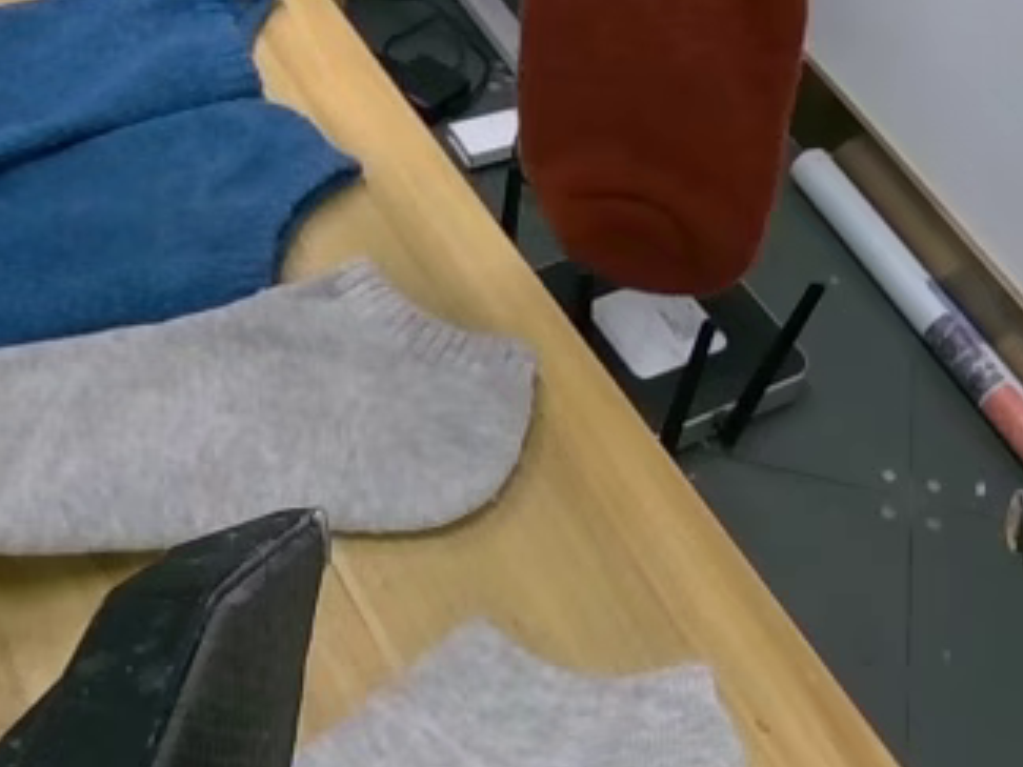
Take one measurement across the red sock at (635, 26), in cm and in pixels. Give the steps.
Physical size ≈ 8.1 cm
Edges: (522, 26), (803, 26)
Size in pixels = 803 - 522 = 281 px
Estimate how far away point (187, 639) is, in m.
0.076
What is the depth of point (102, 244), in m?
0.389
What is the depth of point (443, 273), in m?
0.407
